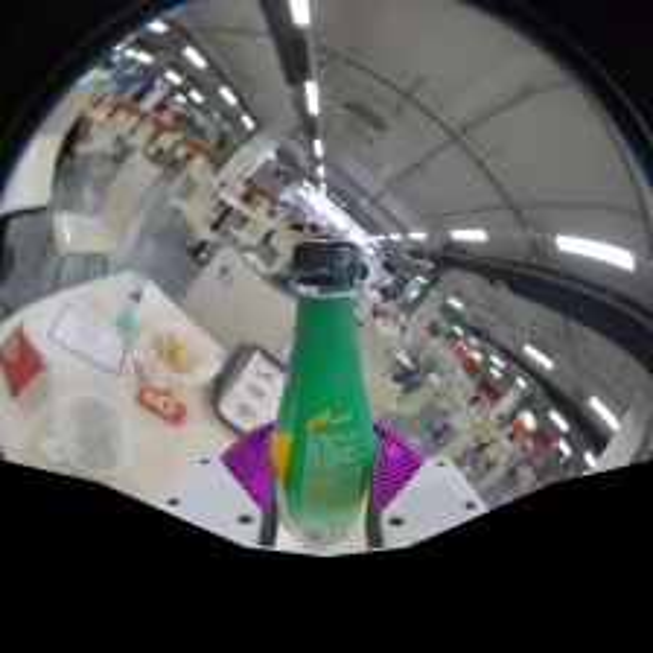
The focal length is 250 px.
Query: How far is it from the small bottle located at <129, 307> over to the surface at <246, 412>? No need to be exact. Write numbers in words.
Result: Twenty-nine centimetres
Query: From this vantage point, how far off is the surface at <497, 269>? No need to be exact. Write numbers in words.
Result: Four hundred three centimetres
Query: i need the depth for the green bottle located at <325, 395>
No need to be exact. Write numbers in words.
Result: Nine centimetres
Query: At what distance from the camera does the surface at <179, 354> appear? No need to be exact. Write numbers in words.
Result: Thirty-eight centimetres
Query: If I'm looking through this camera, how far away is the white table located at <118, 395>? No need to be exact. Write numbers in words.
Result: Twenty-six centimetres
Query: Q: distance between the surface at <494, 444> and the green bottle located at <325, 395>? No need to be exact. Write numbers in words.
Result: Five hundred eighty-six centimetres
